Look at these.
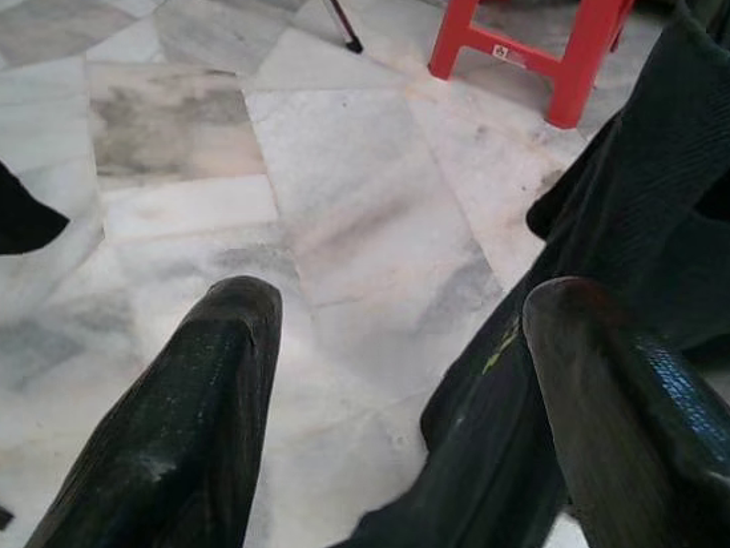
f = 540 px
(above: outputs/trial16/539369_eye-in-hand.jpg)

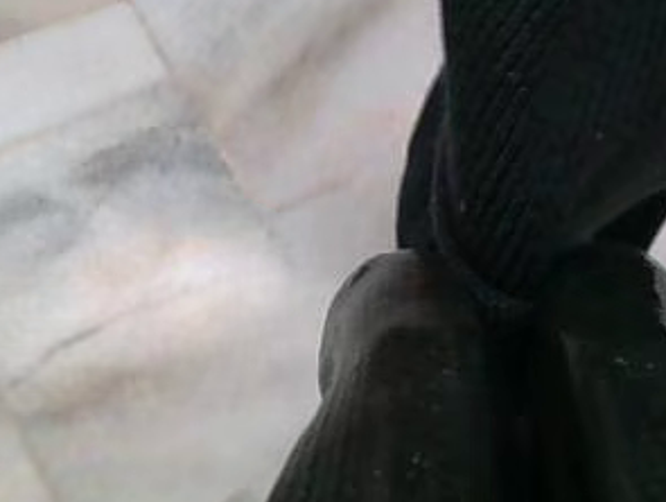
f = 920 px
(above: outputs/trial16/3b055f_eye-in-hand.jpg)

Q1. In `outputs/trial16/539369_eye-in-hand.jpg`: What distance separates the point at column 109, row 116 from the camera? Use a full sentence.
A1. From where the picture was taken, the point at column 109, row 116 is about 1069 millimetres away.

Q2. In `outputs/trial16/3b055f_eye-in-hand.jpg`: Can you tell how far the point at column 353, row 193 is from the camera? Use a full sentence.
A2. The depth at the point at column 353, row 193 is 852 millimetres.

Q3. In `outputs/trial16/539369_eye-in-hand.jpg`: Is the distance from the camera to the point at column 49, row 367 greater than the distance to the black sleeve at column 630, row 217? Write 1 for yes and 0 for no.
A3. 1

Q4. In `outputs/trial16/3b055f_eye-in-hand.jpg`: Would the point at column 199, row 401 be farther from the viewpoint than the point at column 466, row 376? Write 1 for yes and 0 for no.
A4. 1

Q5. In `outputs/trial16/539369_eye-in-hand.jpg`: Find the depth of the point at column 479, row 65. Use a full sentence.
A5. The distance from the camera to the point at column 479, row 65 comes out to 1205 millimetres.

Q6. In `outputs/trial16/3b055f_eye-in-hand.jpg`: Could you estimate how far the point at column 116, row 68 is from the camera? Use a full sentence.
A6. The point at column 116, row 68 is at a depth of 935 millimetres.

